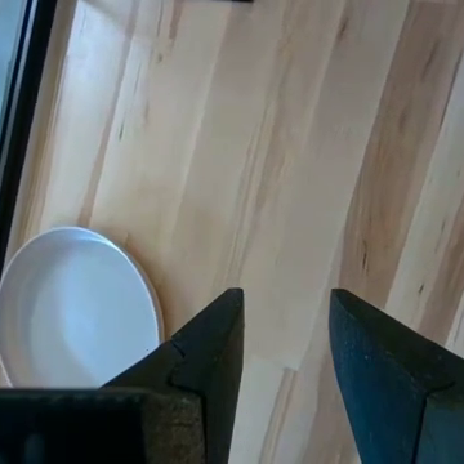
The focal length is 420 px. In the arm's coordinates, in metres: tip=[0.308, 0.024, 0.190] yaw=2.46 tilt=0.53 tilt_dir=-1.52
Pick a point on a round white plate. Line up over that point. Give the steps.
Round white plate: at (77, 322)
Where the gripper would land: (374, 272)
Gap right in the image ~ -0.267 m
Gap up in the image ~ -0.049 m
Image right, in the arm's axes = (cos(yaw), sin(yaw)) = (cos(2.46), sin(2.46)) = (-0.777, 0.630)
Image up, in the arm's axes = (-sin(yaw), cos(yaw)) = (-0.630, -0.777)
Move = gap right * image right + gap up * image up = -0.267 * (-0.777, 0.630) + (-0.049) * (-0.630, -0.777) = (0.238, -0.130) m
New position = tip + move = (0.308, 0.024) + (0.238, -0.130) = (0.546, -0.106) m
Distance to move = sqrt(0.238**2 + (-0.130)**2) = 0.271 m
Lined up before moving (within 0.02 m)? 0.271 >= 0.02, so no
